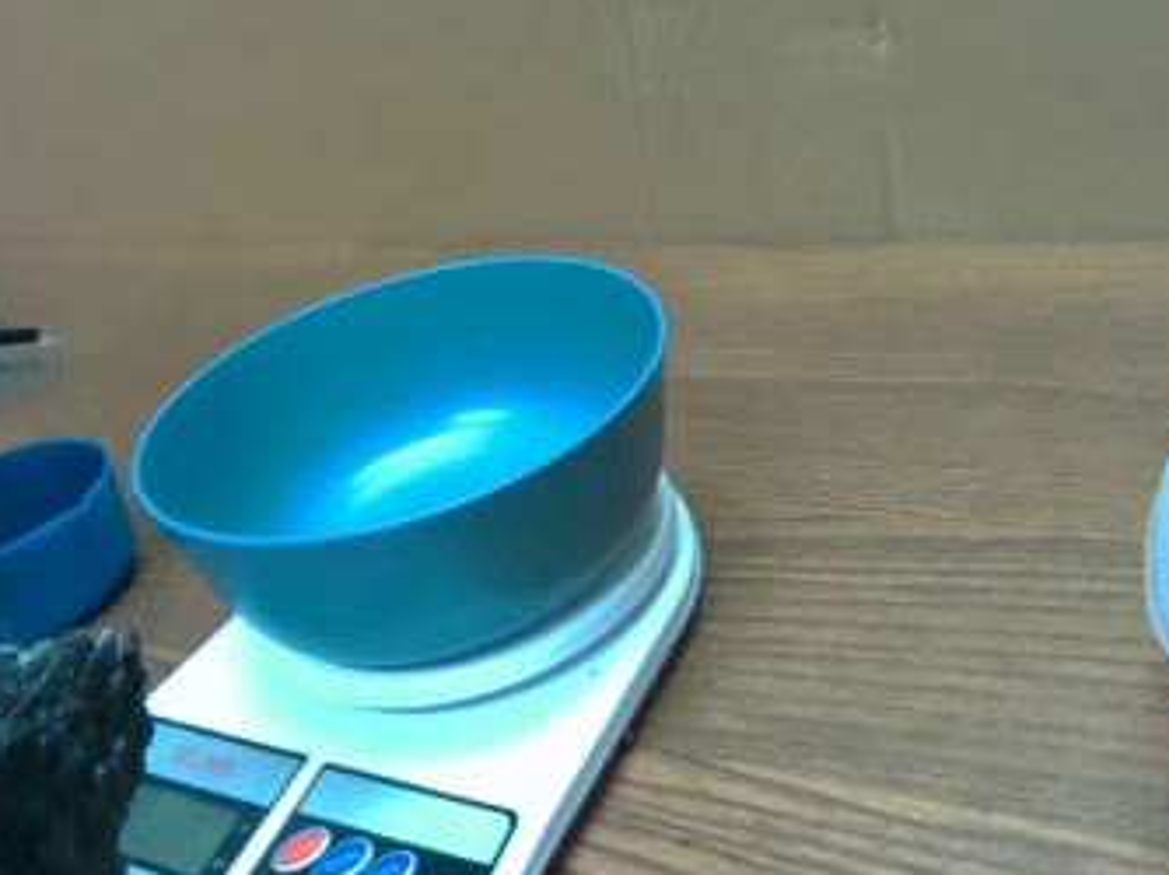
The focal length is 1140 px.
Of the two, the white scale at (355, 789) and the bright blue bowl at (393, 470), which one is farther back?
The bright blue bowl
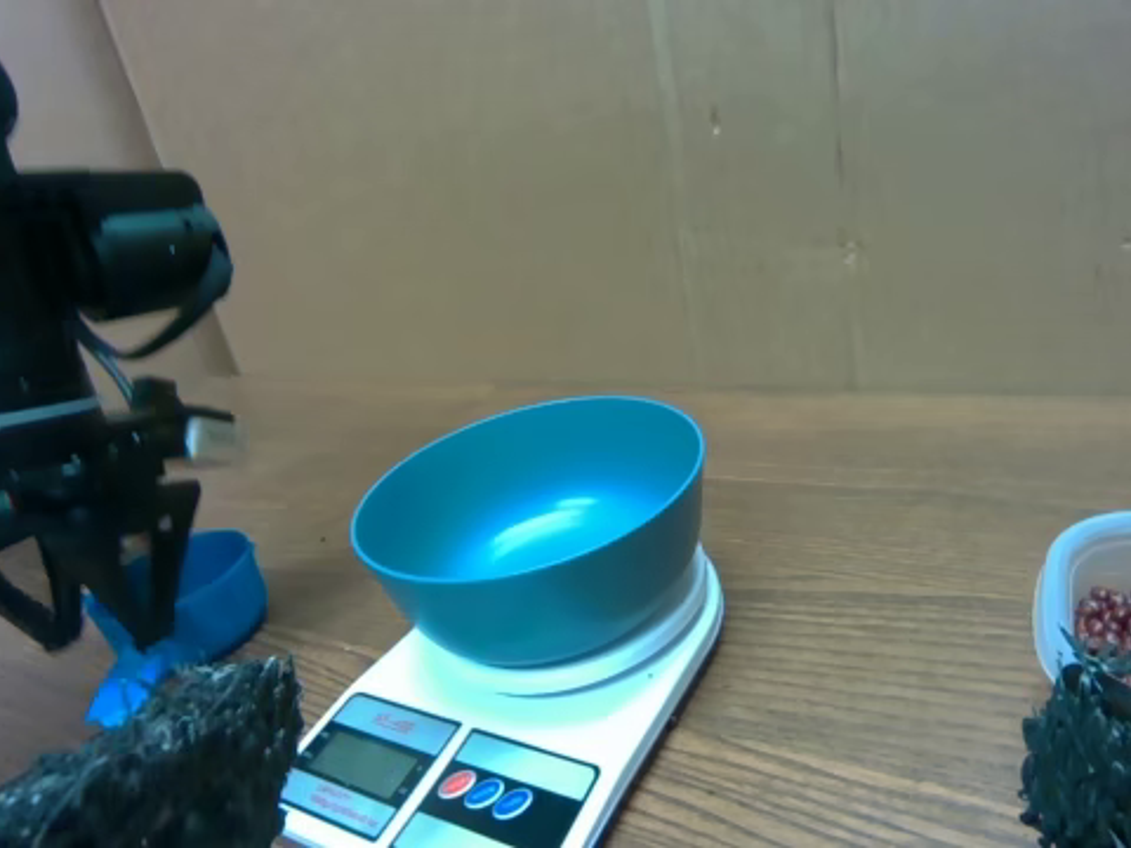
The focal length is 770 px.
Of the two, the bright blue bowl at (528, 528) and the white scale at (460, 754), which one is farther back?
The bright blue bowl
